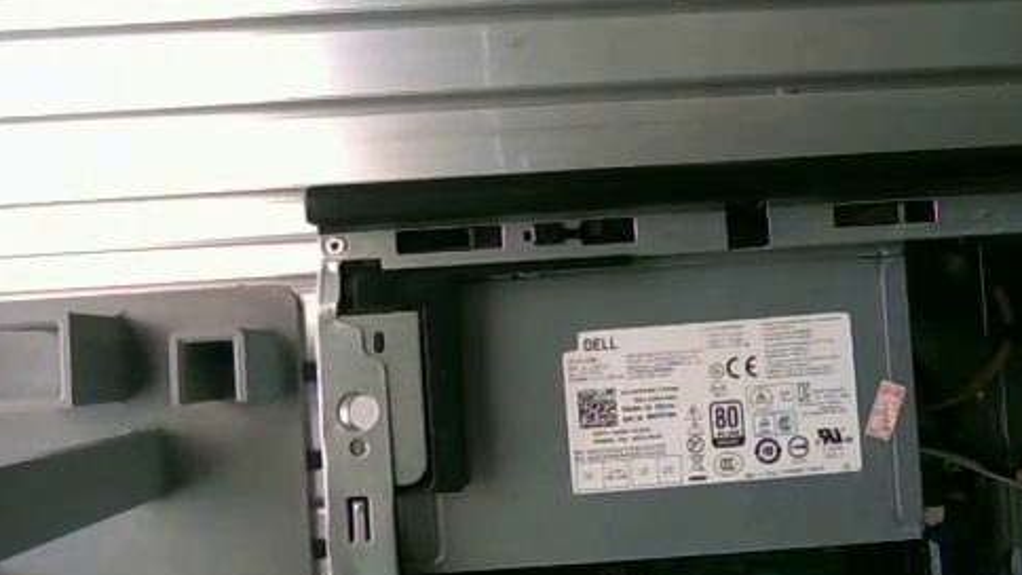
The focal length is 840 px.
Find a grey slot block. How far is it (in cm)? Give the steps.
Location: (93, 343)
Edge pixels: (55, 323), (62, 409)
Span in pixels = √((62 − 55)² + (409 − 323)²) = 86 px
True span ≈ 3.5 cm
Distance = focal length × true span / span in pixels = 840 × 3.5 / 86 = 34.2 cm
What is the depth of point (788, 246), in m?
0.215
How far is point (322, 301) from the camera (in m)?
0.209
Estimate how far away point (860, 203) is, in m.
0.215
